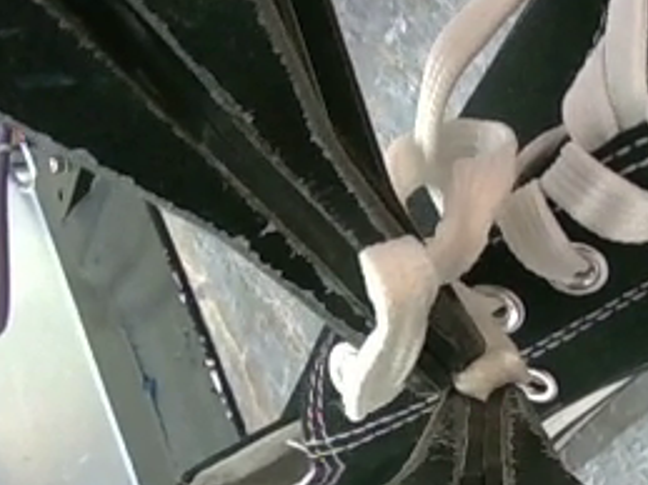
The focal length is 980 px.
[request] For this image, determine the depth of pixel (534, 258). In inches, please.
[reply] 5.6
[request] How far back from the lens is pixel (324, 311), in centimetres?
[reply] 13.0
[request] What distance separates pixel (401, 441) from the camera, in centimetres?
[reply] 18.7
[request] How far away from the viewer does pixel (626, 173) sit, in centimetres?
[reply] 13.2
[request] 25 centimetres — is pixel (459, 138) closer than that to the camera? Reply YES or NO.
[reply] YES.
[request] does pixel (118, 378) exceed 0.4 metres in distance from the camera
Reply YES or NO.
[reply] YES.
